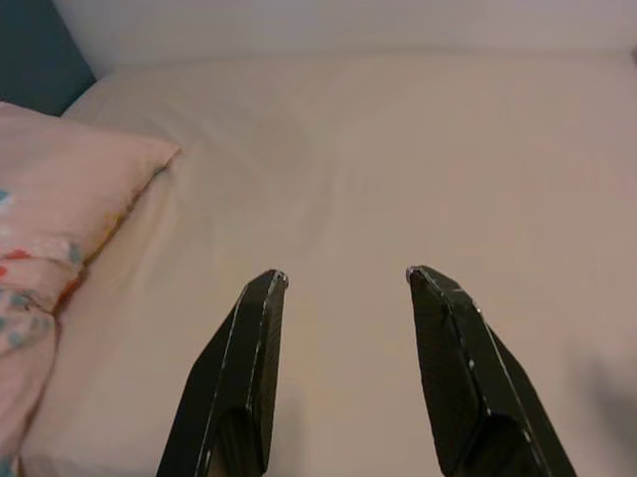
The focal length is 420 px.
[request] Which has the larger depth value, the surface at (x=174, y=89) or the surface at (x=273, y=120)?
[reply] The surface at (x=174, y=89).
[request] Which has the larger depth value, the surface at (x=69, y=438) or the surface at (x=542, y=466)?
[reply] The surface at (x=69, y=438).
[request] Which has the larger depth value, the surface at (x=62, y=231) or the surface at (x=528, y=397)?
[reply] The surface at (x=62, y=231).
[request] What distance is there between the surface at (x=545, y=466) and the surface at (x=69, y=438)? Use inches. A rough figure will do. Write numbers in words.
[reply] Twenty inches.
